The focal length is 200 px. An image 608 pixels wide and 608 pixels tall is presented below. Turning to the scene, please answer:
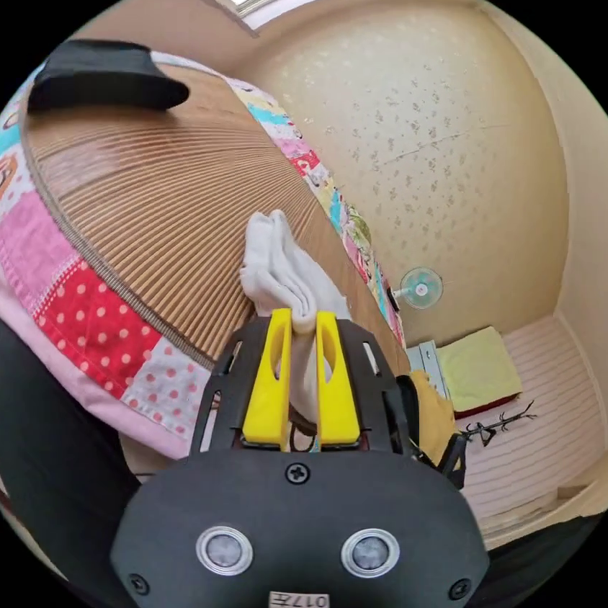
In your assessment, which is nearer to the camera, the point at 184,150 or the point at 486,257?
the point at 184,150

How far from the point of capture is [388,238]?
6.882 feet

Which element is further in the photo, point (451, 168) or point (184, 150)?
point (451, 168)

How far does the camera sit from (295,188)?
0.88m

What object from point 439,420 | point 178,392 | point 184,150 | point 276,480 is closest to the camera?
point 276,480

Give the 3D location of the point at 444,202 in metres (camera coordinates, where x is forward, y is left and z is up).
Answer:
(1.695, -1.461, 1.083)

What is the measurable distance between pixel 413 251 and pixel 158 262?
8.058 feet

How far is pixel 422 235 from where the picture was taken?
6.513 ft

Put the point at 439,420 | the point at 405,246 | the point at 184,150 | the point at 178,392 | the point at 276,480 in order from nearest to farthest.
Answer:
the point at 276,480
the point at 178,392
the point at 184,150
the point at 439,420
the point at 405,246

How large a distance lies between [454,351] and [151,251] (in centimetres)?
368.2

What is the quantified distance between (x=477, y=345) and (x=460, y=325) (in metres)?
0.43

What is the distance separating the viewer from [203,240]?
34.1 centimetres

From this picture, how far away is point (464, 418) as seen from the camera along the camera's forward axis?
2.15 metres

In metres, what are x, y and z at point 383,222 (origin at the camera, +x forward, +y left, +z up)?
(2.004, -0.849, 0.877)

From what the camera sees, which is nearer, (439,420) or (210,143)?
(210,143)

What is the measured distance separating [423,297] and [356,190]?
4.411 ft

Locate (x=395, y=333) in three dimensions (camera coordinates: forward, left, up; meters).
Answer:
(1.734, -0.837, -0.260)

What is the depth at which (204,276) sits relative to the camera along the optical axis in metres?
0.32

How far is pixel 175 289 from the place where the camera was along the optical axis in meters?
0.27

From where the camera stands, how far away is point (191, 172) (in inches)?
14.70

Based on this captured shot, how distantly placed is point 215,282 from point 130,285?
0.14 m

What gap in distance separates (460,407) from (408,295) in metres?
1.82

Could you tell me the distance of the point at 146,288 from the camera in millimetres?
227
